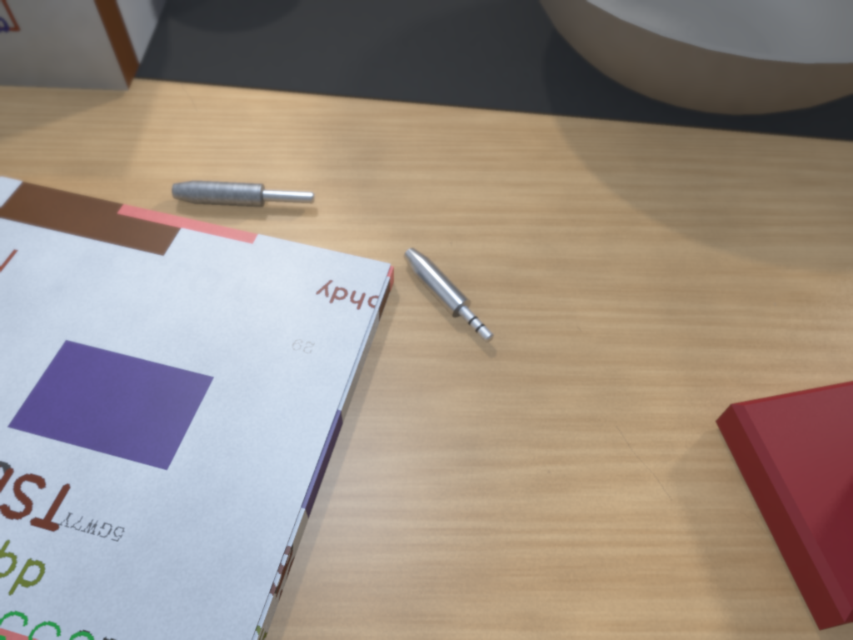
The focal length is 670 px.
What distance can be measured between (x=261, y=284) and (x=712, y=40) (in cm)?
22.8

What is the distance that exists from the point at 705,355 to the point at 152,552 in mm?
166

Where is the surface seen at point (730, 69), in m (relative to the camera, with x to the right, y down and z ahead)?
(0.097, -0.080, 0.213)

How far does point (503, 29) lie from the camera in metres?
0.300

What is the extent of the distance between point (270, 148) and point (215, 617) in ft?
0.547

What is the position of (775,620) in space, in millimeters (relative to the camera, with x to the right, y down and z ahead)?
(86, 74, 164)

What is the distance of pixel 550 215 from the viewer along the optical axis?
0.782 feet

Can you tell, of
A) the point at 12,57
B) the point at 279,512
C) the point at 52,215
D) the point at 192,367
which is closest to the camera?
the point at 279,512

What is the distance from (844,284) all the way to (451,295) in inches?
5.29

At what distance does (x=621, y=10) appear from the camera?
0.305m

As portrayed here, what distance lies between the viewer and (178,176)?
0.243 meters

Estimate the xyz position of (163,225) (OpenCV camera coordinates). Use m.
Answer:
(-0.085, -0.031, 0.217)

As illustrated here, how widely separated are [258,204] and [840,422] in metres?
0.189

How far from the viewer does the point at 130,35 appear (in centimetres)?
26.6

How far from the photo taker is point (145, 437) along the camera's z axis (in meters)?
0.175

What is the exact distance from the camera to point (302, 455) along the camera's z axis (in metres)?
0.174

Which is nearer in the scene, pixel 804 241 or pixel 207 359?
pixel 207 359

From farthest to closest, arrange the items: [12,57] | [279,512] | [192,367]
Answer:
[12,57] → [192,367] → [279,512]

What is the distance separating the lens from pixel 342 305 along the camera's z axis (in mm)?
202

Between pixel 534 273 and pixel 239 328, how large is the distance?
97 millimetres

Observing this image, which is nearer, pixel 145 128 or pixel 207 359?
pixel 207 359

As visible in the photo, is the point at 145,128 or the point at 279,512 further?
the point at 145,128

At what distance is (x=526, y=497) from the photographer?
7.07 inches
